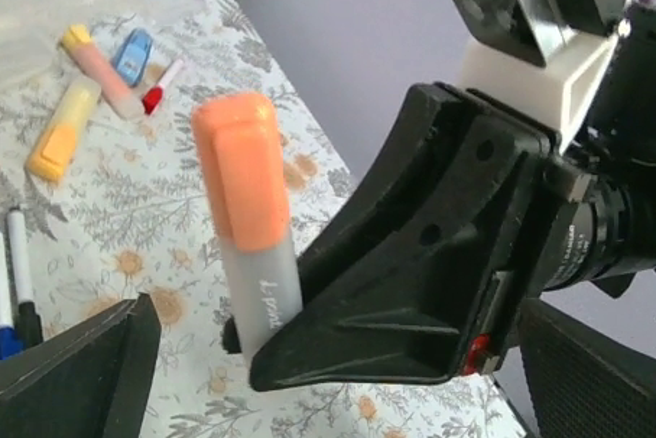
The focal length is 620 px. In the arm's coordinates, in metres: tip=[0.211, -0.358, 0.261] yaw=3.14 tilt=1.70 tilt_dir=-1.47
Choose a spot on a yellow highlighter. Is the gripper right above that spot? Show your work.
Yellow highlighter: pixel (49, 159)
Where the gripper would land: below the picture
Error right in the picture ≈ -0.071 m
Error up in the picture ≈ 0.254 m
Picture right, in the arm's axes = (cos(yaw), sin(yaw)) = (cos(3.14), sin(3.14)) = (-1.000, 0.002)
Picture up, in the arm's axes = (-sin(yaw), cos(yaw)) = (-0.002, -1.000)
Move = error right × picture right + error up × picture up = -0.071 × (-1.000, 0.002) + 0.254 × (-0.002, -1.000) = (0.070, -0.254) m
Goal = tip + move = (0.211, -0.358) + (0.070, -0.254) = (0.281, -0.612) m
Length of the move = √(0.070² + (-0.254)²) = 0.263 m
Lined up (within 0.02 m)? 0.263 ≥ 0.02, so no
